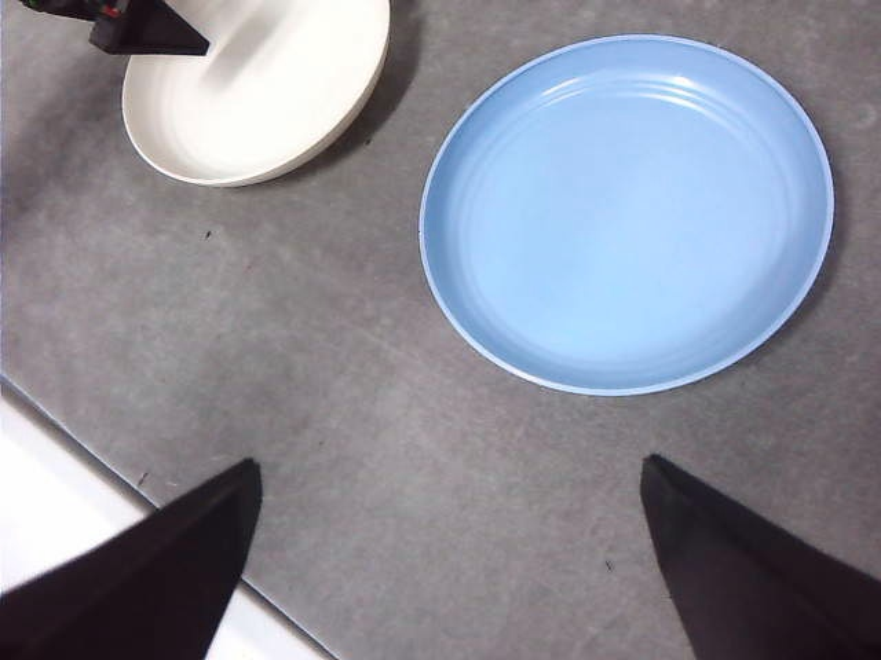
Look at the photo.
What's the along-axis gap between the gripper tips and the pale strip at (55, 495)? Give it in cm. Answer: Roughly 21.0 centimetres ahead of the tips.
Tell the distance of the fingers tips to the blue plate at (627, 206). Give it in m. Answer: Something like 0.246 metres.
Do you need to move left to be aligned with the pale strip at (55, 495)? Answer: yes
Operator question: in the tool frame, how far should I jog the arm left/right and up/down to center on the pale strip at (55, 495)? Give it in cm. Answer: You'd move 23.9 centimetres to the left and 15.8 centimetres down.
